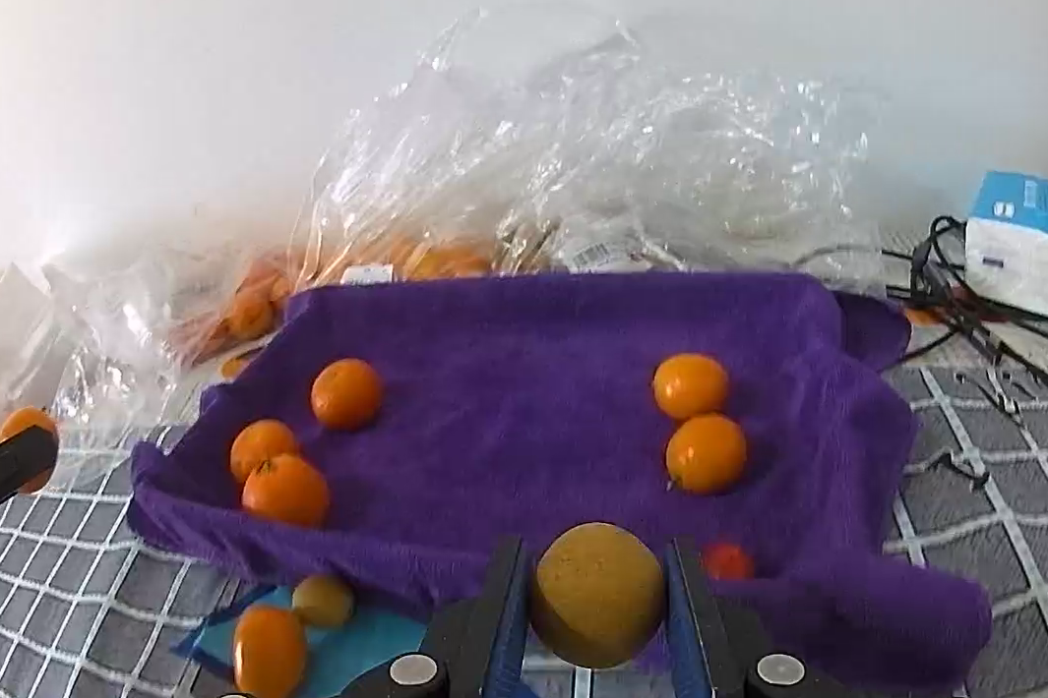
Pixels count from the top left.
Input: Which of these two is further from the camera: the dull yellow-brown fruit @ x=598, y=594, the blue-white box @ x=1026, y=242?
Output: The blue-white box is the more distant one.
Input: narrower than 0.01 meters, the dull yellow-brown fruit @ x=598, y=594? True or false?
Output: false
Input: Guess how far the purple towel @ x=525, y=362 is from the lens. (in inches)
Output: 14 inches or so.
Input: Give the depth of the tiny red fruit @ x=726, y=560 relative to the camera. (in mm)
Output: Close to 197 millimeters.
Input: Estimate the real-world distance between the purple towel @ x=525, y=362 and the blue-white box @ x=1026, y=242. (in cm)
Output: I'd say 32 centimeters.
